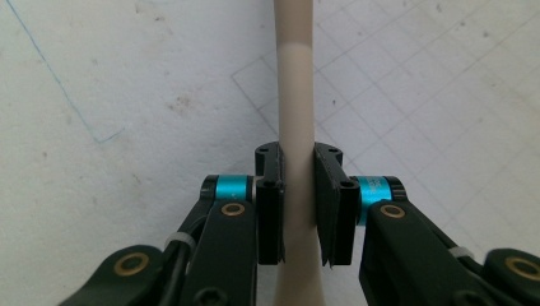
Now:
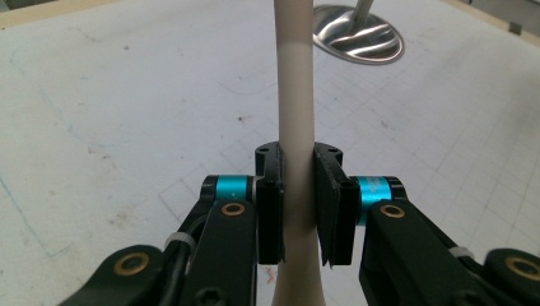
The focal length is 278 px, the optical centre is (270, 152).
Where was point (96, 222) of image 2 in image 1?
[151, 105]
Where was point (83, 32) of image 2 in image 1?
out of view
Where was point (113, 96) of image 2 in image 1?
out of view
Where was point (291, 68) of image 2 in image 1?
moved
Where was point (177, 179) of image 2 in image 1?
[256, 56]
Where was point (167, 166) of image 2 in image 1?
[241, 37]
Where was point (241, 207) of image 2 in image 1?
on the gripper
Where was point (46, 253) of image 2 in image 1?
[94, 138]
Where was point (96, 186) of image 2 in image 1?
[148, 58]
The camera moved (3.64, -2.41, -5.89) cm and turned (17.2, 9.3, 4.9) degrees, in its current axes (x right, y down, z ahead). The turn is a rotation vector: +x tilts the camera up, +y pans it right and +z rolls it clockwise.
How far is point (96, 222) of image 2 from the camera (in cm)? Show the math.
In image 1: (151, 105)
Lens distortion: small
Corrected for the turn = (151, 105) rotated by (-17.2, -9.3, -4.9) degrees = (93, 202)
Shift in y = 202 - 222 = -20 px
Pixels from centre = 202 - 152 = 50 px
Depth = (focal length * move down - pixels from centre * move ahead) / shift = (278 * (-2.41) - 50 * (-5.89)) / (-20) = (-669.98 - (-294.5)) / (-20) = -375.48 / (-20) = 18.8 cm
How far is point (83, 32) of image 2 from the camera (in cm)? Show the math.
In image 1: out of view, so can't triangulate
Depth: about 30.0 cm
